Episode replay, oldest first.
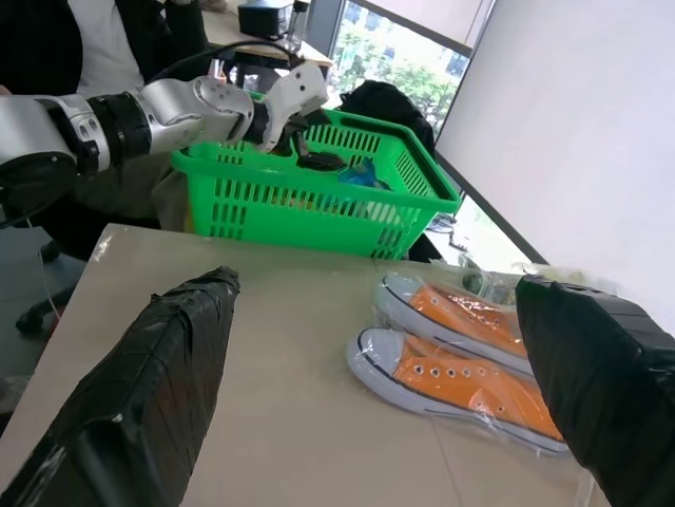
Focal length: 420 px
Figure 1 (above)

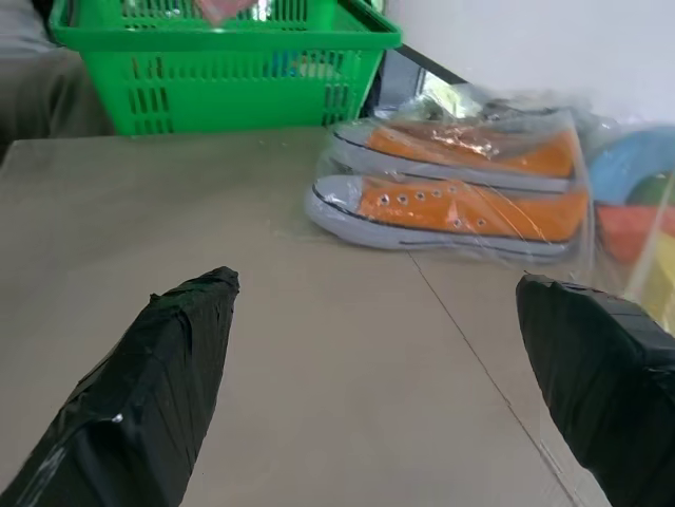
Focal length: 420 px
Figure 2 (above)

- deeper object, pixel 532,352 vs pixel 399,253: Pixel 399,253.
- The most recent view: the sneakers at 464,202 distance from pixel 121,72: 0.377 m.
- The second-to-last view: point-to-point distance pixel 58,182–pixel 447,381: 0.378 m.
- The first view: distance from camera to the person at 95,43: 0.927 m.
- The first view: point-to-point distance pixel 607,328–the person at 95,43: 1.142 m.
